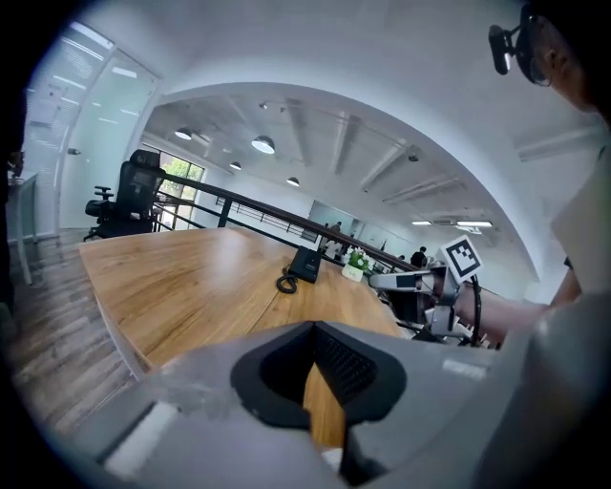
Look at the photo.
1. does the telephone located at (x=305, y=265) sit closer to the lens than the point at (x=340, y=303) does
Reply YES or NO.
NO
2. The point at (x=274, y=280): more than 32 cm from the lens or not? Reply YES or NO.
YES
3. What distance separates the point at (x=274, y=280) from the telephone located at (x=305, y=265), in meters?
0.169 m
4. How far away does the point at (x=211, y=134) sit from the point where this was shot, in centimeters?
341.6 cm
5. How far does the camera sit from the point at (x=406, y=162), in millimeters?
2749 mm
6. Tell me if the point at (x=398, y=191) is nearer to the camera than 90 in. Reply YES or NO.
NO
